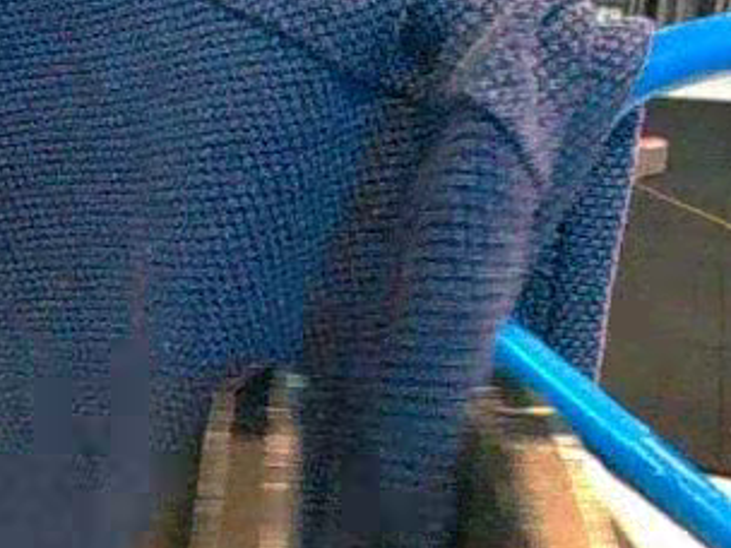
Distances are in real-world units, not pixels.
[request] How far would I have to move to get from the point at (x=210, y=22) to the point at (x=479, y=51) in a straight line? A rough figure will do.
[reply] 0.03 meters
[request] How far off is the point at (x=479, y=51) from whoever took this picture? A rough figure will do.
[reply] 0.09 meters
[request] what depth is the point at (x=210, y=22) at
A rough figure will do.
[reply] 0.10 meters
